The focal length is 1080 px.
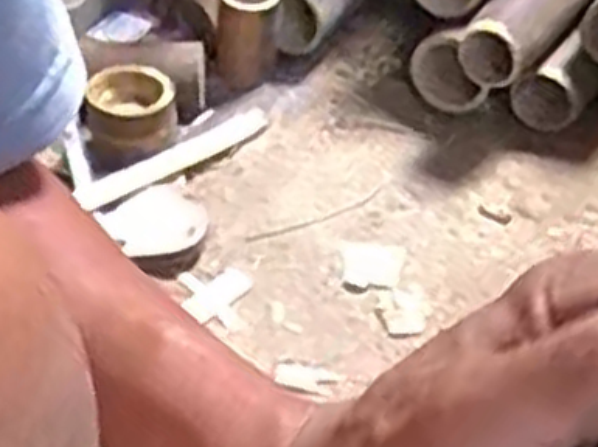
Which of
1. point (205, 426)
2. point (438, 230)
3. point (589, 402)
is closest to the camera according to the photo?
point (589, 402)

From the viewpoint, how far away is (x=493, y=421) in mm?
206

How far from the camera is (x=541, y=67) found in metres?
0.951

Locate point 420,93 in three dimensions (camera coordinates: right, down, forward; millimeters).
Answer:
(111, -119, 1021)

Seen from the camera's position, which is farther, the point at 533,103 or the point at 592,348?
the point at 533,103

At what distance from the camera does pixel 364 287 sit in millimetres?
848

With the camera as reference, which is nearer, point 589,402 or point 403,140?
point 589,402

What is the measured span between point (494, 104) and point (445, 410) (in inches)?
31.84

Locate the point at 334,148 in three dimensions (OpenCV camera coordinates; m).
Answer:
(0.031, -0.066, 0.971)

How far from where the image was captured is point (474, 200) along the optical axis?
93.1 centimetres

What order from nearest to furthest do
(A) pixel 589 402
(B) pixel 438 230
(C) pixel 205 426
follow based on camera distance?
(A) pixel 589 402 → (C) pixel 205 426 → (B) pixel 438 230

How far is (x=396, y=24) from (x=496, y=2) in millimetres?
92

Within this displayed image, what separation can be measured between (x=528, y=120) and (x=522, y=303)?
0.772 meters

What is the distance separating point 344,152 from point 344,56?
0.123 metres

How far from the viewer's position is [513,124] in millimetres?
997

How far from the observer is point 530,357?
0.208 m

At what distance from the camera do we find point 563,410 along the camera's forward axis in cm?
19.6

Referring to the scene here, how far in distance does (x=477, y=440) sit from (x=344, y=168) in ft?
2.457

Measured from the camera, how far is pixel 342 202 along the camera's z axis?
922mm

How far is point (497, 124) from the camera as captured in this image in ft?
3.283

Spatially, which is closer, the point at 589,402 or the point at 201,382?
the point at 589,402

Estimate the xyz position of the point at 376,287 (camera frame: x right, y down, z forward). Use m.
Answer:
(0.060, 0.051, 0.846)

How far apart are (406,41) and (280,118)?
0.477 ft
